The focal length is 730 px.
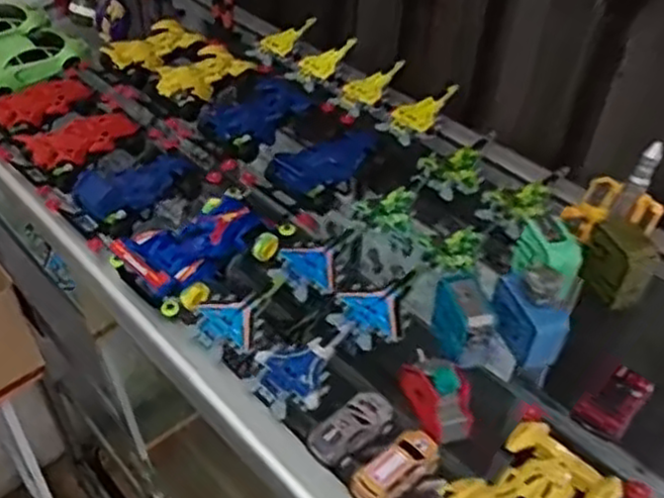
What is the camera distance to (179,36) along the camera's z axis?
849 millimetres

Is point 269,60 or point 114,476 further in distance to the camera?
point 114,476

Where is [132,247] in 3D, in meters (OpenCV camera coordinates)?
(-0.166, -0.001, 0.587)

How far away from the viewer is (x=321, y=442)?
0.486 meters

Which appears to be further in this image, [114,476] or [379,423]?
[114,476]

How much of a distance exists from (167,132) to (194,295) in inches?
9.20

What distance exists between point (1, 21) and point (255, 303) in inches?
22.00

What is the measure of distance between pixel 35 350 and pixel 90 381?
0.493 metres

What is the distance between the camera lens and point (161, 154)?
2.348ft

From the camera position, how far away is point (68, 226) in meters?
0.651

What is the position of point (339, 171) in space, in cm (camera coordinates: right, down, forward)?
(0.3, -7.2, 69.3)

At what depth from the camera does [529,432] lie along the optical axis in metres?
0.490

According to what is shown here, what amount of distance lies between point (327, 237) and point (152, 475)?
1118 millimetres

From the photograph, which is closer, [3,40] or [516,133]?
[3,40]

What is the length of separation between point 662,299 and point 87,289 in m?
0.748

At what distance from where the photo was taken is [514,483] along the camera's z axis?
0.463 meters

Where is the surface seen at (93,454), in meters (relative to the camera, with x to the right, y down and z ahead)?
(-0.559, 0.481, 1.629)

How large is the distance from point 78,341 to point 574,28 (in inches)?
39.77

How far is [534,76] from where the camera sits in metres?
0.978

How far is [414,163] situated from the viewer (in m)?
0.720

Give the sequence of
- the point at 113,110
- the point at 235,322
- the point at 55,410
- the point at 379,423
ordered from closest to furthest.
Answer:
1. the point at 379,423
2. the point at 235,322
3. the point at 113,110
4. the point at 55,410

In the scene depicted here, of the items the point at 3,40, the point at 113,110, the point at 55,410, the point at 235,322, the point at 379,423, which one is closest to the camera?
the point at 379,423

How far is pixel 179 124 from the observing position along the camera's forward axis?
758 millimetres
